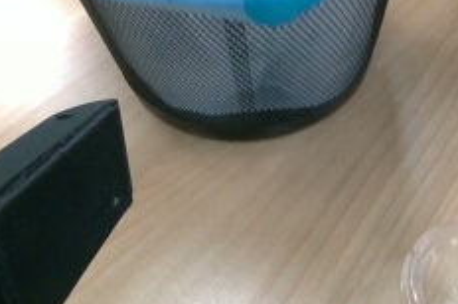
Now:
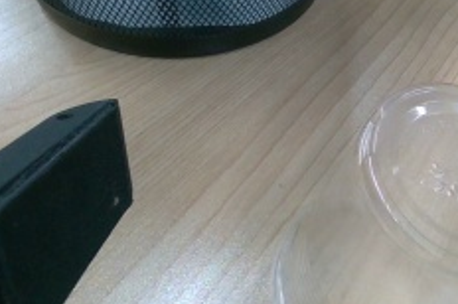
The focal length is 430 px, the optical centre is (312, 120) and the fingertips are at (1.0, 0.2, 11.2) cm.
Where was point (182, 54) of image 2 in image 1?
[257, 136]
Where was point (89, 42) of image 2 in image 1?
[180, 129]
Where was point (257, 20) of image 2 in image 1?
[319, 103]
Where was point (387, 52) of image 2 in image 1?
[432, 124]
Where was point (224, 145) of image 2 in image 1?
[298, 221]
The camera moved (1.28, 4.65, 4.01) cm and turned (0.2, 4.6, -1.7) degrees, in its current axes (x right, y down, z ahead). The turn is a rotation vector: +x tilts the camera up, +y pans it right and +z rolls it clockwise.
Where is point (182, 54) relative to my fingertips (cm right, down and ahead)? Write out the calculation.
Match in image 1: (257, 136)
Lens distortion: small
Corrected for the turn = (257, 136) rotated by (-0.2, -4.6, 1.7) degrees = (221, 136)
Shift in y = 136 - 54 = 82 px
Pixels from centre = 136 - 120 = 16 px
Depth = (focal length * move down - pixels from centre * move ahead) / shift = (430 * 4.65 - 16 * 4.01) / 82 = (1999.5 - 64.16) / 82 = 1935.34 / 82 = 23.6 cm
Right of the camera = (x - centre x) * depth / focal length = (182 - 312) * 23.6 / 430 = -7.1 cm
Down from the camera = (y - centre y) * depth / focal length = (54 - 120) * 23.6 / 430 = -3.6 cm
From the fingertips = (right, down, depth) - fingertips = (-7.1, -3.6, 23.6) - (1.0, 0.2, 11.2) = (-8.1, -3.8, 12.4) cm
If I closed now, would that point be between the fingertips? no
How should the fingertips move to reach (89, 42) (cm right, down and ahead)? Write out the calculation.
Match in image 1: (180, 129)
Lens distortion: small
Corrected for the turn = (180, 129) rotated by (-0.2, -4.6, 1.7) degrees = (141, 126)
Shift in y = 126 - 42 = 84 px
Pixels from centre = 126 - 120 = 6 px
Depth = (focal length * move down - pixels from centre * move ahead) / shift = (430 * 4.65 - 6 * 4.01) / 84 = (1999.5 - 24.06) / 84 = 1975.44 / 84 = 23.5 cm
Right of the camera = (x - centre x) * depth / focal length = (89 - 312) * 23.5 / 430 = -12.2 cm
Down from the camera = (y - centre y) * depth / focal length = (42 - 120) * 23.5 / 430 = -4.3 cm
From the fingertips = (right, down, depth) - fingertips = (-12.2, -4.3, 23.5) - (1.0, 0.2, 11.2) = (-13.2, -4.5, 12.3) cm
If I closed now, would that point be between the fingertips? no
